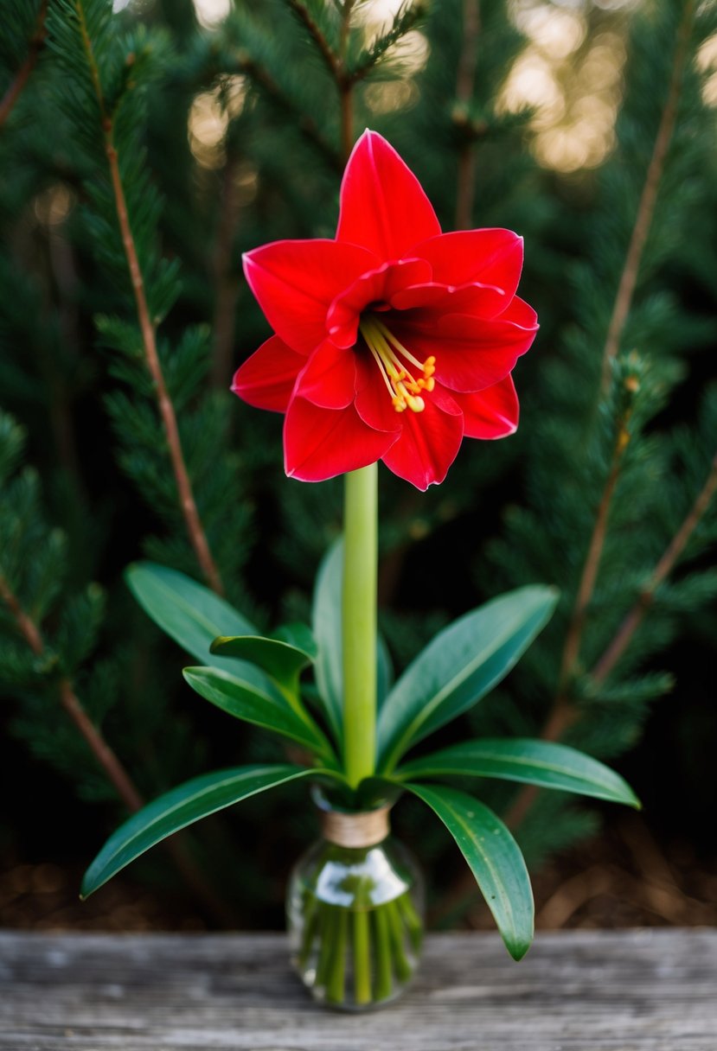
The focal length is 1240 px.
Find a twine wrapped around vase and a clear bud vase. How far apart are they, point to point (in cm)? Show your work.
Twine wrapped around vase: at (355, 827), depth: about 70.2 cm
Clear bud vase: at (356, 911), depth: about 70.4 cm
Difference across the image: about 4.8 cm
Depth difference = 70.4 - 70.2 = 0.2 cm
Straight-line distance = sqrt(difference across the image^2 + depth difference^2) = sqrt(4.8^2 + 0.2^2) = 4.8 cm
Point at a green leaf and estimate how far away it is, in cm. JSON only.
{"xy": [184, 812], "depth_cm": 64.4}
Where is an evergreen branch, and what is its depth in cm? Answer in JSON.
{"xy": [577, 614], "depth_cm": 81.5}
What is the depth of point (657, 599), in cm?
81.0
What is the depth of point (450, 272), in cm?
59.8
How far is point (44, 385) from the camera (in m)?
0.996
